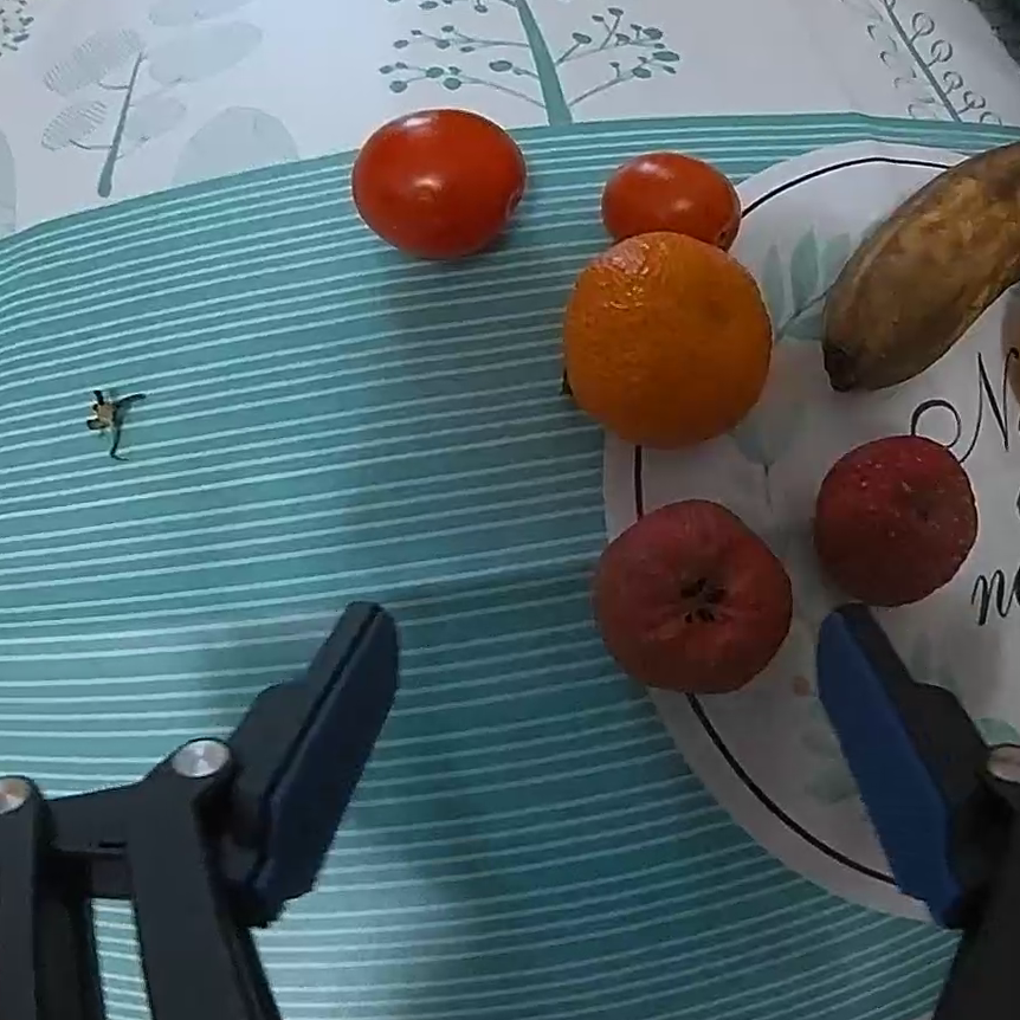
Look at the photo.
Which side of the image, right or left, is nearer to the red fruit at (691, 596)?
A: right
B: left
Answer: A
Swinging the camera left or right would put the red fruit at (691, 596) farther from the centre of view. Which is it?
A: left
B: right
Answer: A
